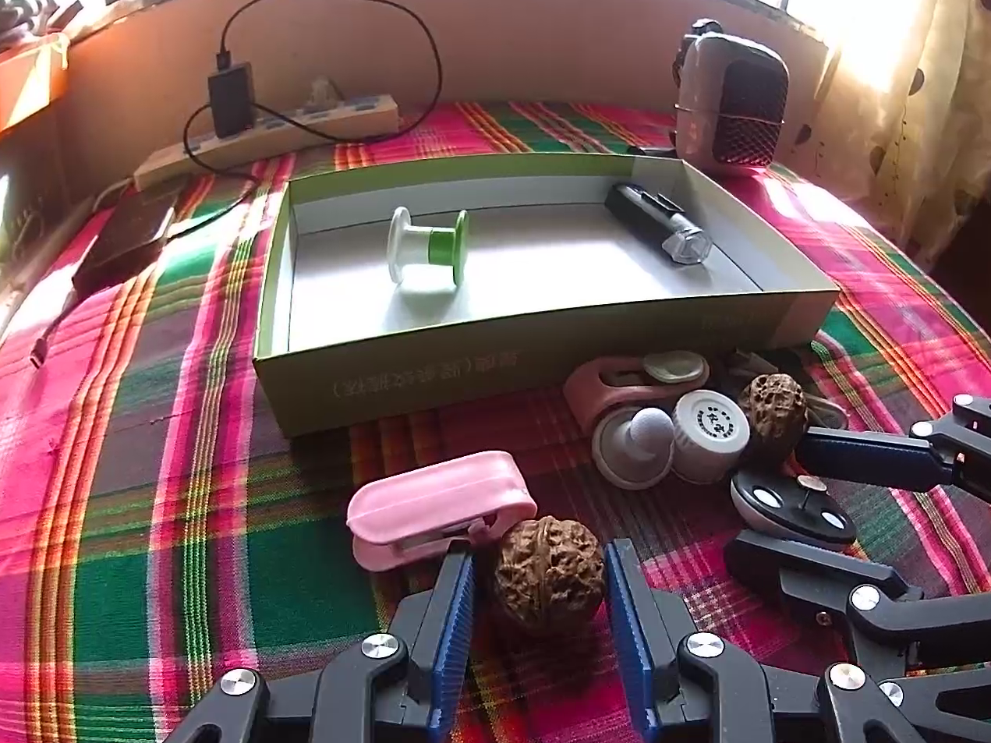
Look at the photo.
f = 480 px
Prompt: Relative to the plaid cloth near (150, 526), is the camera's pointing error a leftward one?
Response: no

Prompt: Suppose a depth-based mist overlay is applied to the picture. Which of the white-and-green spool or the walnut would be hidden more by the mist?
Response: the white-and-green spool

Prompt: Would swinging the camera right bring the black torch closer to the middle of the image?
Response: yes

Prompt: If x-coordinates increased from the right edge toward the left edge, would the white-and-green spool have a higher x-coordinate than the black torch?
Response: yes

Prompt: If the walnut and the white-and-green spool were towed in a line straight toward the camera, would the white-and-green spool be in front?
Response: no

